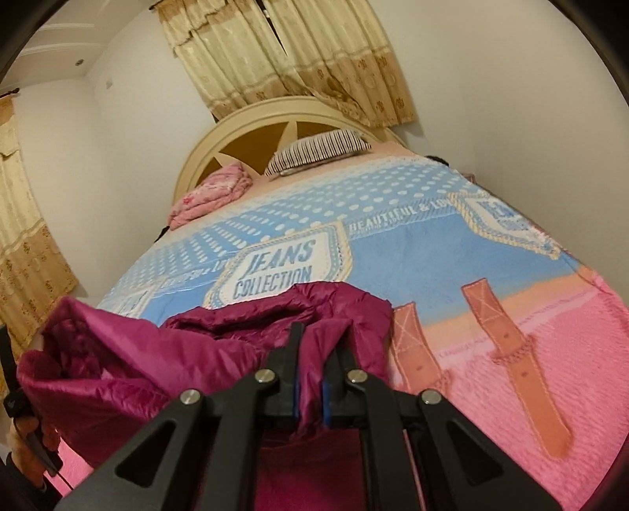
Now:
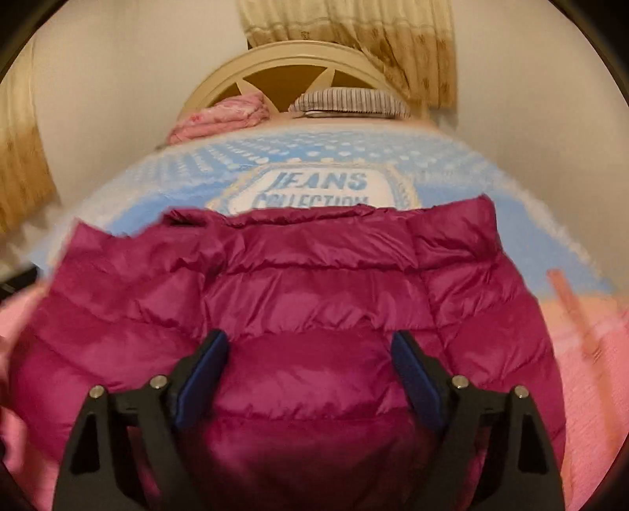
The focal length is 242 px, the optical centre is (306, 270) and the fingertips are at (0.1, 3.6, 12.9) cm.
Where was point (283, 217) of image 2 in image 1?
[242, 315]
